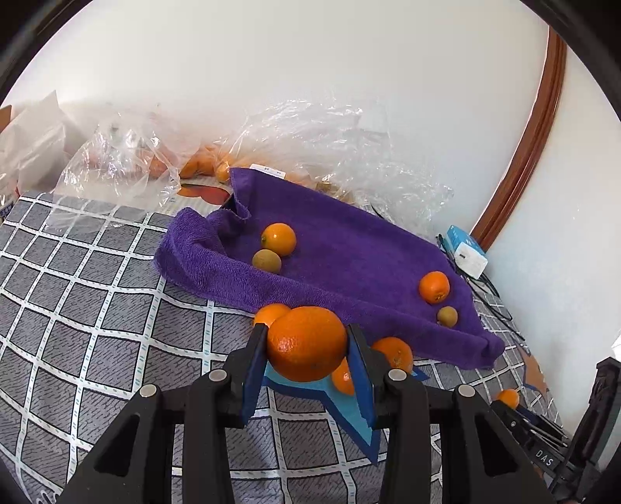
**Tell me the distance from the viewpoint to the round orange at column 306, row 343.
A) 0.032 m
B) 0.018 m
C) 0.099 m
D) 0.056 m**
C

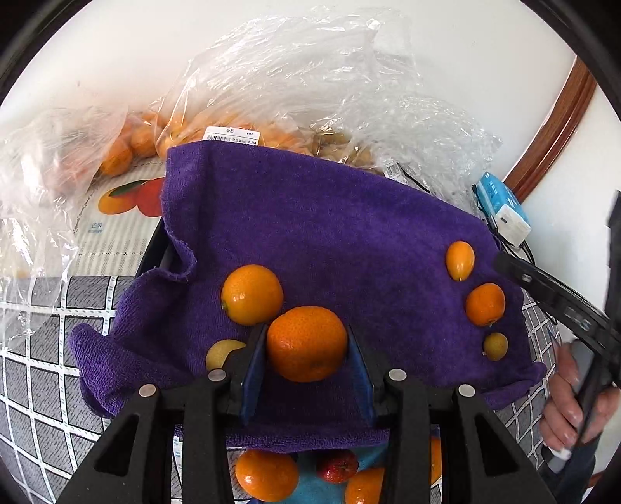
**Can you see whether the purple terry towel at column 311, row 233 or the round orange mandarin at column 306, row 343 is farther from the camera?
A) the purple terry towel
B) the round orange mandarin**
A

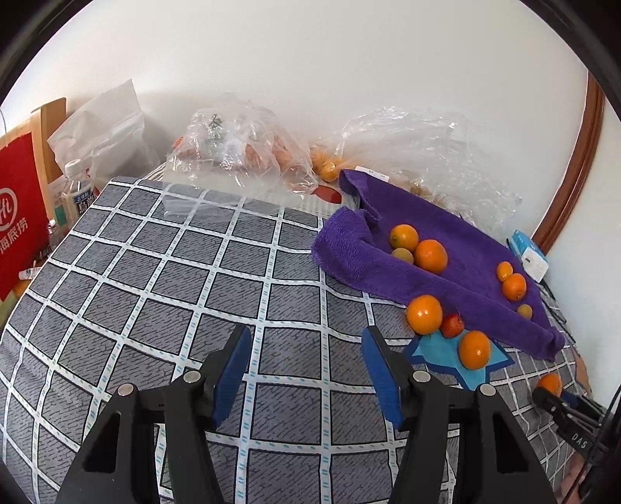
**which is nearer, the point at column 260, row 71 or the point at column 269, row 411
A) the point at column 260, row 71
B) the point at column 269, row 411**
B

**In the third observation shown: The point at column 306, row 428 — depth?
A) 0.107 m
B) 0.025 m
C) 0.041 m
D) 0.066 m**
A

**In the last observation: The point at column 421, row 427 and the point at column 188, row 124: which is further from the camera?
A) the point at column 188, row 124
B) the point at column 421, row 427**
A

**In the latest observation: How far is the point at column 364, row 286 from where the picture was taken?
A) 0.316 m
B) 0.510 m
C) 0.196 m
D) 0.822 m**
C

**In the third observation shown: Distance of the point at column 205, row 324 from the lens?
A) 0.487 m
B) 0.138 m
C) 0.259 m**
B

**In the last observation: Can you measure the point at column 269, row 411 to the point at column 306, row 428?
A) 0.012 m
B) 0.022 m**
B

